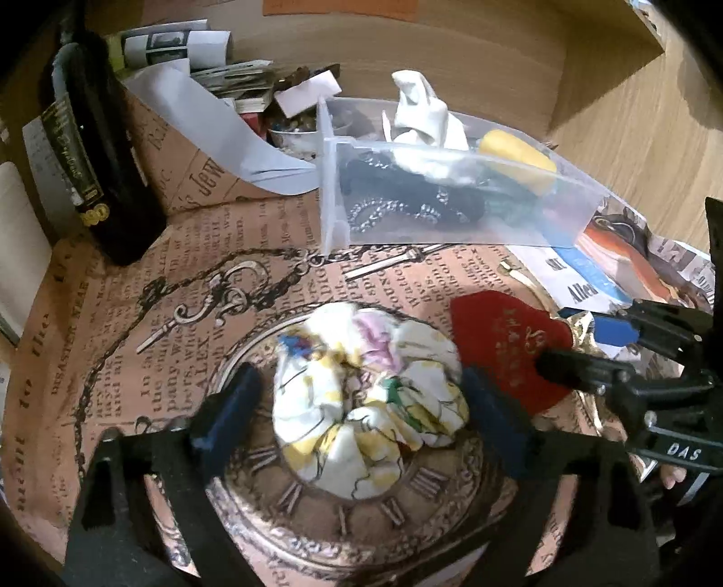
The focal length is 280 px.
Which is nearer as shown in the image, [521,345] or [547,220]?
[521,345]

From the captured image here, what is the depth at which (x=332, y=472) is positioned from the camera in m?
0.076

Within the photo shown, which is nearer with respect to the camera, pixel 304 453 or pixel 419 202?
pixel 304 453

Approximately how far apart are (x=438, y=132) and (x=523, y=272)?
119 mm

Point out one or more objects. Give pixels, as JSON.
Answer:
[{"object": "dark wine bottle", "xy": [95, 149]}, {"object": "floral fabric scrunchie", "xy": [366, 398]}]

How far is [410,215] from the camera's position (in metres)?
0.172

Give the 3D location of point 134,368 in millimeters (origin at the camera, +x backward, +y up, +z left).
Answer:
(-107, -41, 122)

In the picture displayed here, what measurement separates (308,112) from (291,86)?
0.040 metres

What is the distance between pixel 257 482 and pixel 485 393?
93mm

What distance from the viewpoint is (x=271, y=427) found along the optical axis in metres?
0.102

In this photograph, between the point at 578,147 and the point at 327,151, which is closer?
the point at 327,151

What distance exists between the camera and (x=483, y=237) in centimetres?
19.8

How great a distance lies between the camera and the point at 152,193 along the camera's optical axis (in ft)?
0.603

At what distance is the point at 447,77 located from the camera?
31.9 centimetres

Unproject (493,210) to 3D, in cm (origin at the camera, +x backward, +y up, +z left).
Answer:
(-17.7, 5.9, -9.5)

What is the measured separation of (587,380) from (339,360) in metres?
0.116

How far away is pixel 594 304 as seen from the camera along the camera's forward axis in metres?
0.169

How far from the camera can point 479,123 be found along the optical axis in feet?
0.862
